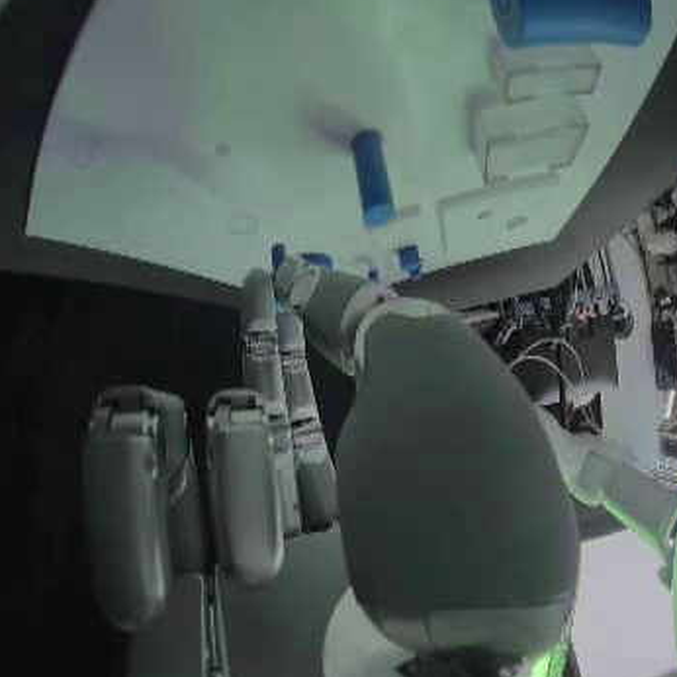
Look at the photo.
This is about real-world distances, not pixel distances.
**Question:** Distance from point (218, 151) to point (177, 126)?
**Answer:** 2.7 centimetres.

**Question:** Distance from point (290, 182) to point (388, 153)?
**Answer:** 6.6 centimetres.

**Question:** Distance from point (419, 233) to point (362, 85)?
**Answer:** 16.3 centimetres.

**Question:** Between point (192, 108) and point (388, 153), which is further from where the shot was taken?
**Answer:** Point (388, 153).

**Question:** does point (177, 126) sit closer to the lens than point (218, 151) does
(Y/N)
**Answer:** Y.

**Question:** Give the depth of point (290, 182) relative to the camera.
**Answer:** 16.6 centimetres.

